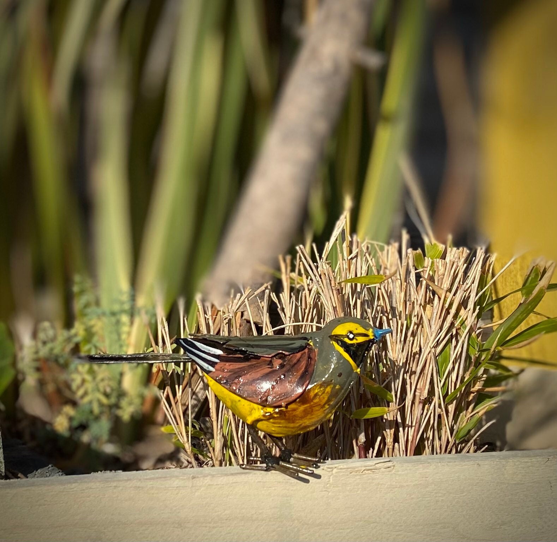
### Looking at this photo, what's the depth of the painted metal bird figurine at pixel <279, 380>?
1) 10.3 in
2) 22.1 in
2)

### How far away from the viewer does the dried straw clump at pixel <393, 362> sit?
1) 49.0 in
2) 25.4 in
2)

### Please report the distance between the lens and point <136, 421>.
1) 54.0 in
2) 37.1 in
3) 25.4 in
2)

### What's the spatial distance between the painted metal bird figurine at pixel <279, 380> and the dried straw clump at pixel <393, 362>?
1) 4.5 in
2) 8.8 in
1)

